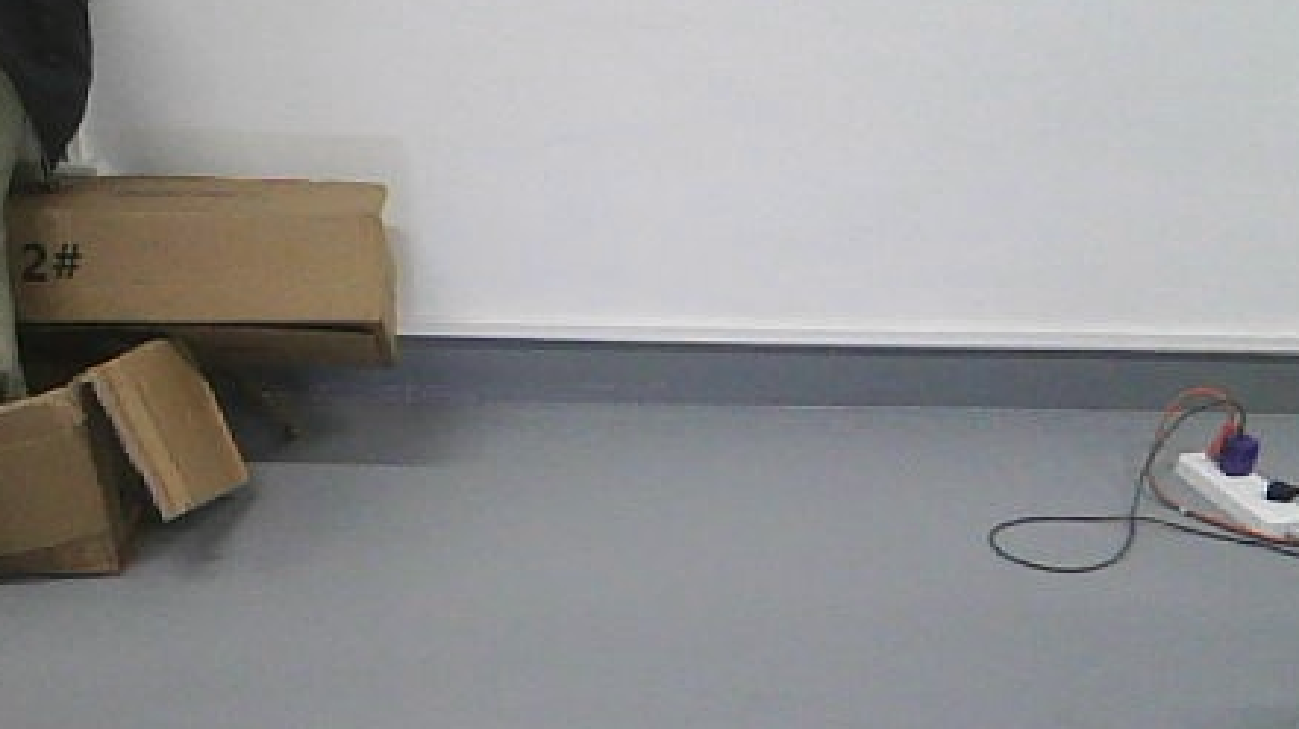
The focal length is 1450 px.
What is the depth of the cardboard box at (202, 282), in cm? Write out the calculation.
Actual span: about 26.1 cm
Edges: (202, 180), (202, 363)
Apparent span = 363 - 180 = 183 px
Depth = focal length * actual span / apparent span = 1450 * 26.1 / 183 = 206.8 cm
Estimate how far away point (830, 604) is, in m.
1.868
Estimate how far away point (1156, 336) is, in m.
2.308
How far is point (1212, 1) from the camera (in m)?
2.017
